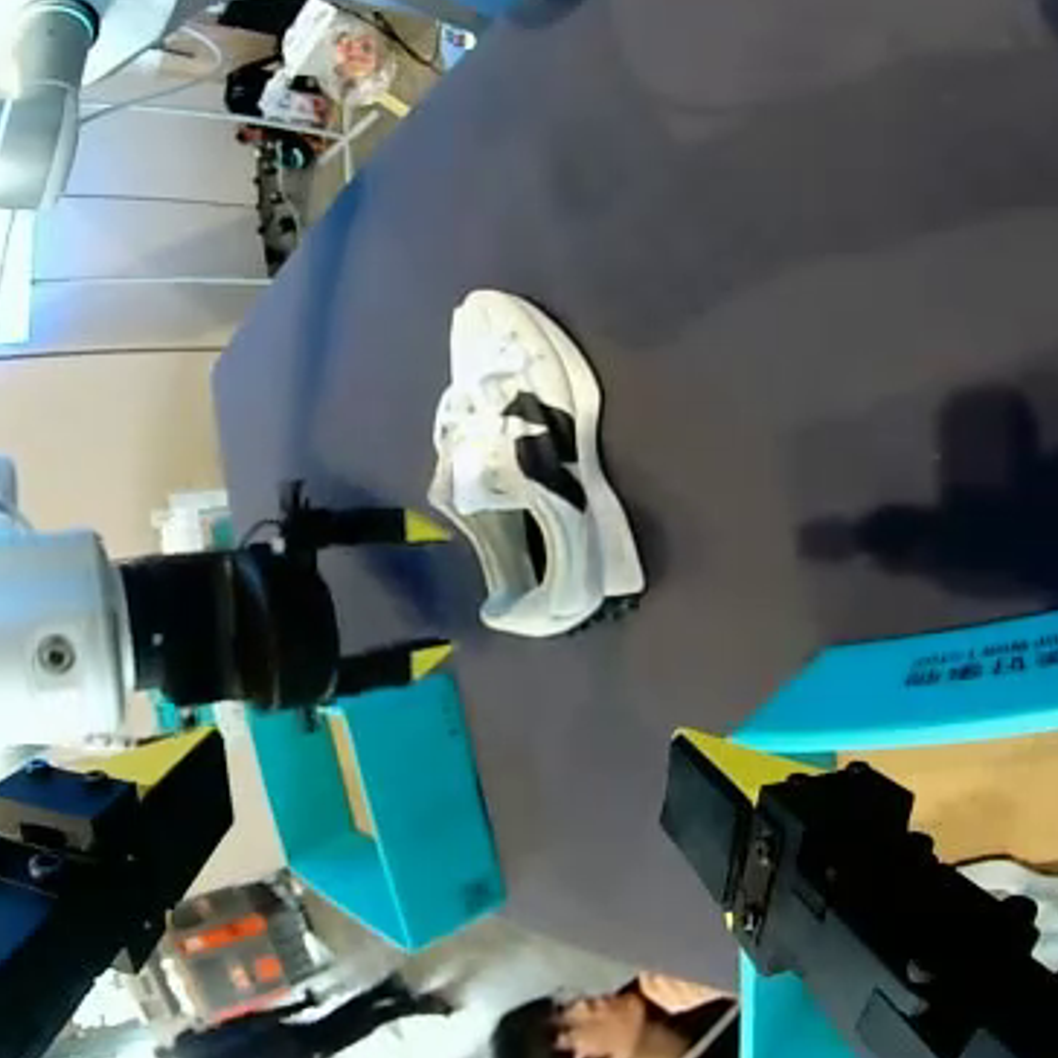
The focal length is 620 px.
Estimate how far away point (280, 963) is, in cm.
352.3
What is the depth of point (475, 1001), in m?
2.29
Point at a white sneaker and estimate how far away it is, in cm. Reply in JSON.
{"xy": [521, 486], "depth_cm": 41.7}
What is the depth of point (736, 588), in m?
0.39
